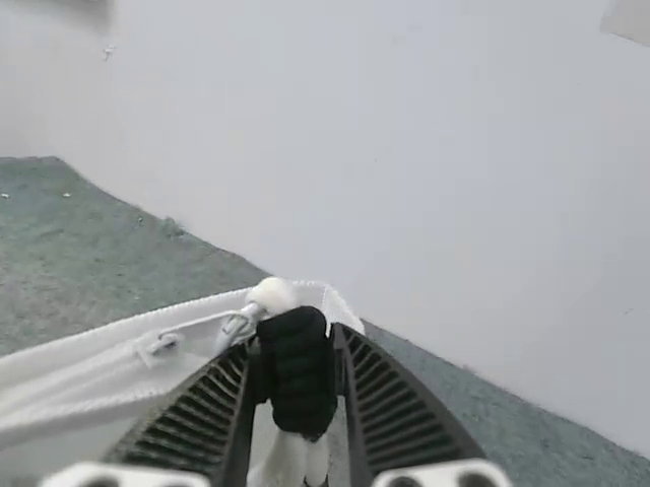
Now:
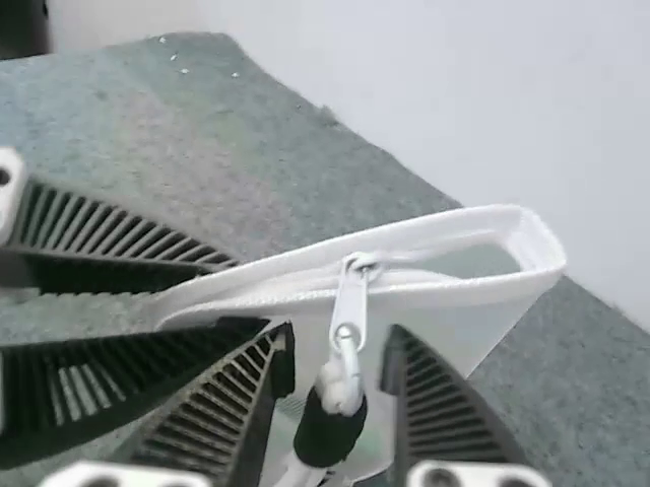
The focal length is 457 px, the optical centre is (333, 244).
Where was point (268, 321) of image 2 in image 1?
moved
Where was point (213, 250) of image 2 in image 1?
moved
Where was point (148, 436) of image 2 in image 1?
on the gripper
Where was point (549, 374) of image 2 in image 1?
hidden
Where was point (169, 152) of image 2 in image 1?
out of view
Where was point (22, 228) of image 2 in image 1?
out of view
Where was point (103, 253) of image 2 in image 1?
out of view
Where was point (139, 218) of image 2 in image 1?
moved
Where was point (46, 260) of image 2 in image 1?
out of view
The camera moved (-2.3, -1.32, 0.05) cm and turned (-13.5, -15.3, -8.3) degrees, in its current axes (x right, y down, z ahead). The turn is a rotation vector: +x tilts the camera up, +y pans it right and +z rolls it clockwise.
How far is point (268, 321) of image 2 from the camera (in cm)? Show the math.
Same point in image 1: it moved, so can't triangulate
Depth by eye: about 14.7 cm
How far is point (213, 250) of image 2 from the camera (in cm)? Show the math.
Same point in image 1: it moved, so can't triangulate
Depth by eye: about 14.4 cm
